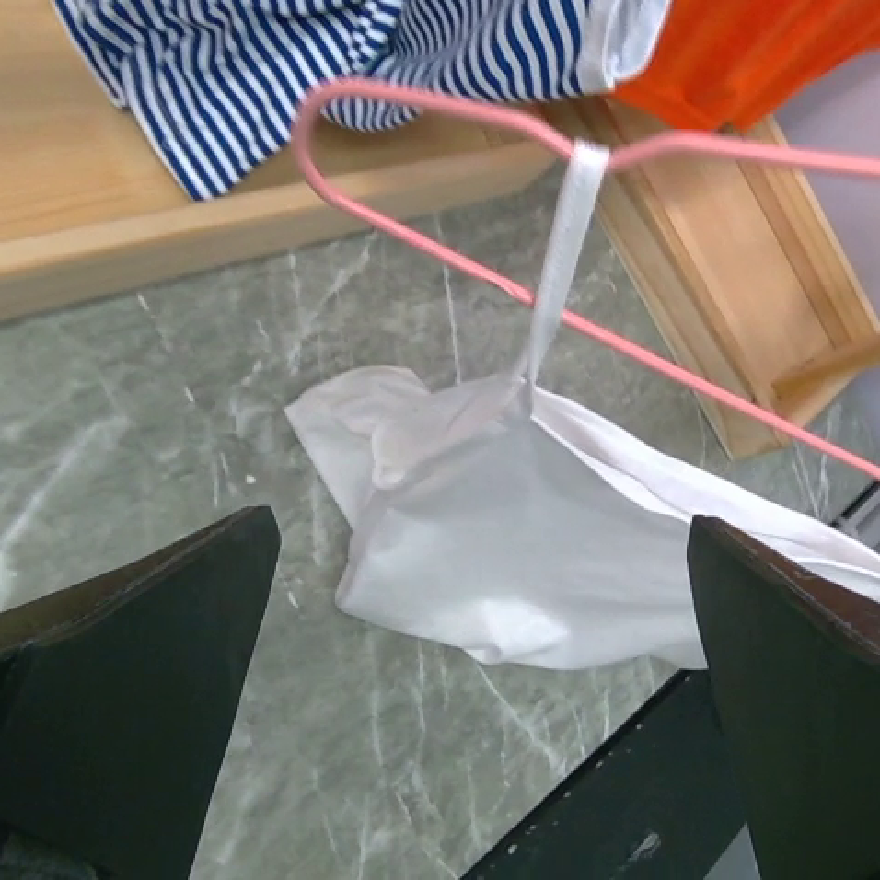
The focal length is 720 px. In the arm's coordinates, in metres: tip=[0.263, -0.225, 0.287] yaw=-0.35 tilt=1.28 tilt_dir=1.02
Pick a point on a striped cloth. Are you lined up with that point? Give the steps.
Striped cloth: pixel (210, 70)
Spot straight below the gripper: (208, 621)
Gap right in the picture ≈ -0.050 m
Gap up in the picture ≈ 0.289 m
Picture right, in the arm's axes = (cos(yaw), sin(yaw)) = (cos(-0.35), sin(-0.35)) = (0.939, -0.343)
Picture up, in the arm's axes = (-sin(yaw), cos(yaw)) = (0.343, 0.939)
Move = gap right · picture right + gap up · picture up = -0.050 · (0.939, -0.343) + 0.289 · (0.343, 0.939) = (0.052, 0.289) m
New position = tip + move = (0.263, -0.225) + (0.052, 0.289) = (0.315, 0.064) m
Length of the move = √(0.052² + 0.289²) = 0.294 m
Lined up (within 0.02 m)? 0.294 ≥ 0.02, so no
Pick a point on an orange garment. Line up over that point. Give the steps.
Orange garment: pixel (735, 56)
Spot straight below the gripper: (208, 621)
Gap right in the picture ≈ 0.205 m
Gap up in the picture ≈ 0.317 m
Picture right, in the arm's axes = (cos(yaw), sin(yaw)) = (cos(-0.35), sin(-0.35)) = (0.939, -0.343)
Picture up, in the arm's axes = (-sin(yaw), cos(yaw)) = (0.343, 0.939)
Move = gap right · picture right + gap up · picture up = 0.205 · (0.939, -0.343) + 0.317 · (0.343, 0.939) = (0.301, 0.227) m
New position = tip + move = (0.263, -0.225) + (0.301, 0.227) = (0.564, 0.002) m
Length of the move = √(0.301² + 0.227²) = 0.377 m
Lined up before the move (within 0.02 m)? 0.377 ≥ 0.02, so no
